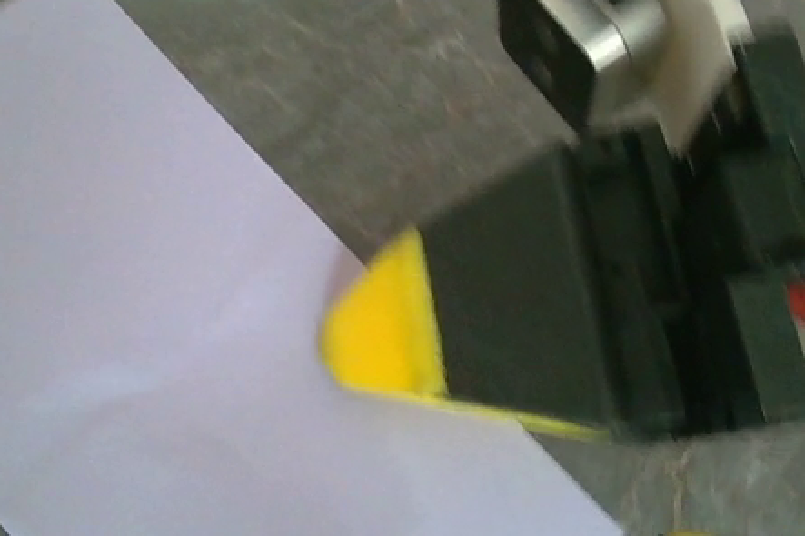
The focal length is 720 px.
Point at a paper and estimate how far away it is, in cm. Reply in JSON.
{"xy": [99, 284], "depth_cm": 18.8}
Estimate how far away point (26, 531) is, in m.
0.158
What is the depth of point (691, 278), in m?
0.138
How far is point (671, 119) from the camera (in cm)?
16.9
